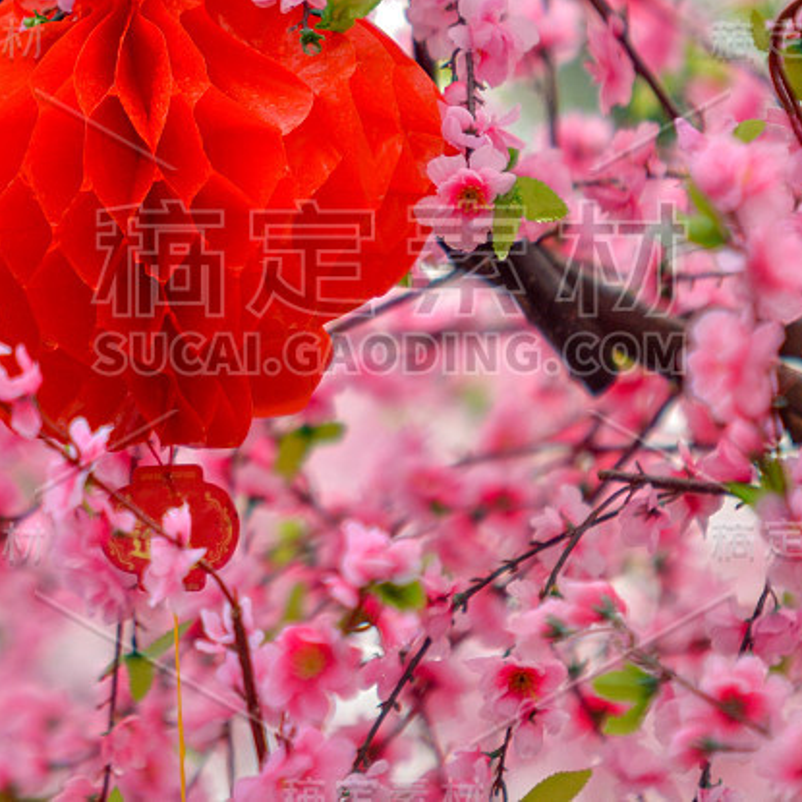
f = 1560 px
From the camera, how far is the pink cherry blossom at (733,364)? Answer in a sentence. The z-distance from the camera to the pink cherry blossom at (733,364) is 50.7 cm.
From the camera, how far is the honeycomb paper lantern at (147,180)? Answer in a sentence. The picture puts the honeycomb paper lantern at (147,180) at a depth of 51.6 cm.
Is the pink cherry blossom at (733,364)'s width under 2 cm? nope
